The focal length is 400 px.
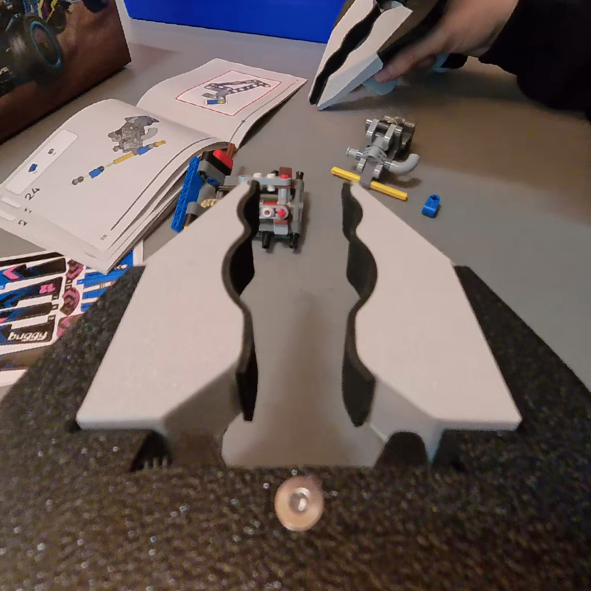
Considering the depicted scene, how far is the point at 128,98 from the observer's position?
33.2 centimetres

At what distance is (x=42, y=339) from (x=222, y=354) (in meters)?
0.16

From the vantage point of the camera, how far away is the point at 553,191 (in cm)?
26.9

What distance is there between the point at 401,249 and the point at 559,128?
0.32 m

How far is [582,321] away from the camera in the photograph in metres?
0.21

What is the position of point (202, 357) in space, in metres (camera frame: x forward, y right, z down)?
(0.076, -0.017, 0.010)

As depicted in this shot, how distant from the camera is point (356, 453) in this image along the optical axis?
0.17m

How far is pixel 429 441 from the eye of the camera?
68mm

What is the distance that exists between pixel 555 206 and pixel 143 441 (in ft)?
0.95

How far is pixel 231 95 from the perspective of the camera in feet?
1.06

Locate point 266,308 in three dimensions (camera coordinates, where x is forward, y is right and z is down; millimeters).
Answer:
(211, -14, 5)

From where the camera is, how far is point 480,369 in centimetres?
7.4

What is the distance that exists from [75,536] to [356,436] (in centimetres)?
13.7

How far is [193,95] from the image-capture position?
31.7 cm

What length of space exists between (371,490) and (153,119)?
29.0 cm

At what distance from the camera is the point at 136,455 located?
2.51 inches

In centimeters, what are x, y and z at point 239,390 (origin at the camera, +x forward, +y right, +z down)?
(7.5, -1.0, 1.6)
